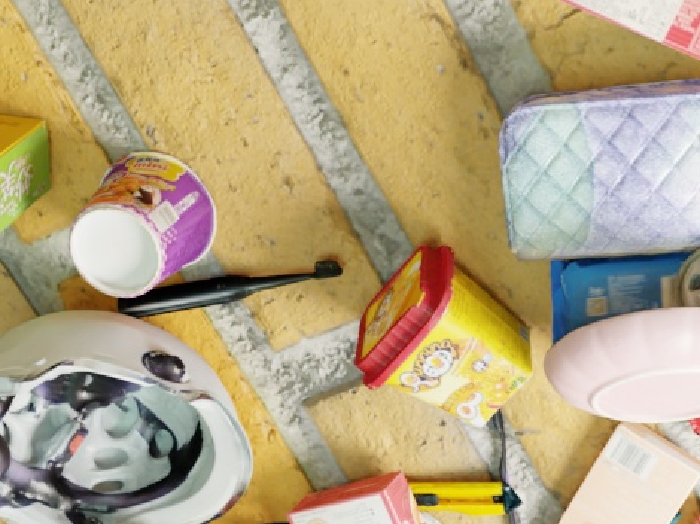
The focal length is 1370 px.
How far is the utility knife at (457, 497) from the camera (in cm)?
127.8
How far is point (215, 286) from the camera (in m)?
1.201
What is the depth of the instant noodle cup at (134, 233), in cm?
116.6
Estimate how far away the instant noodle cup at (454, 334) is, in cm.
115.7
